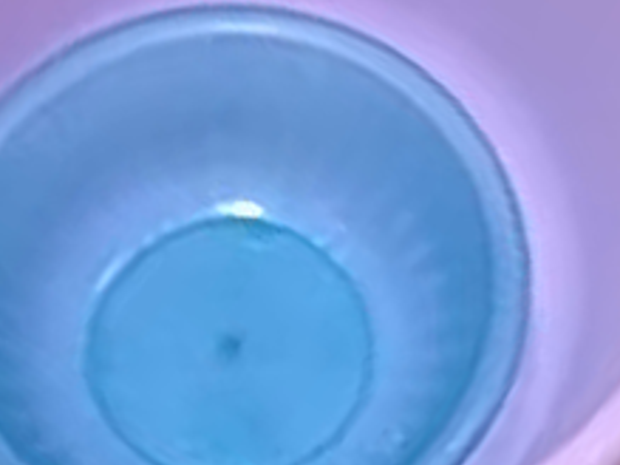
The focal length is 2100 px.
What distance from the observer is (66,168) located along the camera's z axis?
0.883 m

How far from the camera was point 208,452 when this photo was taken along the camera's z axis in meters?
0.852

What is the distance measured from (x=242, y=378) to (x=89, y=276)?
7.7cm

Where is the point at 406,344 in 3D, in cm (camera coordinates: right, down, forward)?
(3.9, 4.5, 86.0)

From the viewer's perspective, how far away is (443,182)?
86.8cm

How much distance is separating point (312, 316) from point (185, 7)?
13.9 cm

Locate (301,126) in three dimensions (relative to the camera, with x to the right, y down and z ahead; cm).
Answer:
(-0.4, -4.5, 88.3)

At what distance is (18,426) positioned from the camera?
2.712 feet

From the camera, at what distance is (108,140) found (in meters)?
0.887

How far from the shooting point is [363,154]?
87.6 cm

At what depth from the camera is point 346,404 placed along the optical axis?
856mm

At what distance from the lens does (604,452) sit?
69.0cm

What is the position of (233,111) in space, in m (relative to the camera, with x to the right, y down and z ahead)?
(-0.032, -0.051, 0.889)

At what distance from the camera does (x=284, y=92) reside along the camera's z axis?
34.86 inches
